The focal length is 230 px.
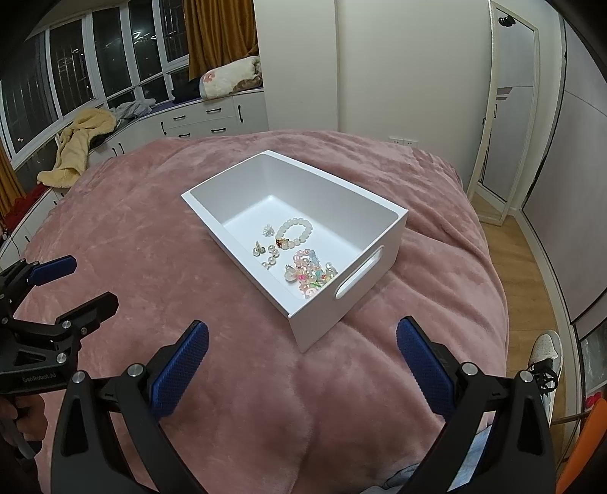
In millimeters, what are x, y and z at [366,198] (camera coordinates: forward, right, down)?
(278, 78, -66)

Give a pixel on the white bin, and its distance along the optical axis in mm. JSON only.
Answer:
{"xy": [352, 288], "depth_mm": 248}

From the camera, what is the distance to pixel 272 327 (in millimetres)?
275

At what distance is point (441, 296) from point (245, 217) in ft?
1.176

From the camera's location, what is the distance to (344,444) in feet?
0.542

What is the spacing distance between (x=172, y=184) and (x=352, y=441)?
2.114 ft

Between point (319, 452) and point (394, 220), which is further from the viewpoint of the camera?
point (394, 220)

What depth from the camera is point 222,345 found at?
260 mm

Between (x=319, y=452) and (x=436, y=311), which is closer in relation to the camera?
(x=319, y=452)

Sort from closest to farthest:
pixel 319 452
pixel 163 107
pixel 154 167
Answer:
pixel 319 452
pixel 154 167
pixel 163 107

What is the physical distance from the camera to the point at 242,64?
3.671 feet

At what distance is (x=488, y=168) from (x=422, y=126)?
1.838 feet

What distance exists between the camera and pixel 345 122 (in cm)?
111.6

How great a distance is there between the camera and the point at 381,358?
229 millimetres

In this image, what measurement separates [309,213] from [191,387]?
32.2 cm

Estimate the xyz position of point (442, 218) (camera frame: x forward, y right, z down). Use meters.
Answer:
(0.332, 0.227, -0.055)

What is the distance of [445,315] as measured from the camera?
9.31 inches

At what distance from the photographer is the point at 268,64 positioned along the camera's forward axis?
2.826 ft
